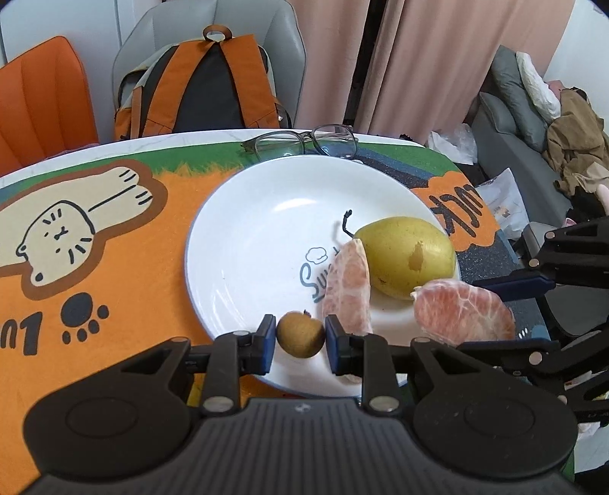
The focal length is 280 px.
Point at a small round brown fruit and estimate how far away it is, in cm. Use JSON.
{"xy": [301, 334], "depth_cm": 14.2}
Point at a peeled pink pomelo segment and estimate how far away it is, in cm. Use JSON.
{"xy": [348, 285], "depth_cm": 18.0}
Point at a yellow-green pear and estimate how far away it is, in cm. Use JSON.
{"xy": [407, 254], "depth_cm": 17.3}
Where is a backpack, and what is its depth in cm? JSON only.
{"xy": [201, 84], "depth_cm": 45.9}
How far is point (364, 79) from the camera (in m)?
1.336
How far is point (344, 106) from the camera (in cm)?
142.0
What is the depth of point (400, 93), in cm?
134.3
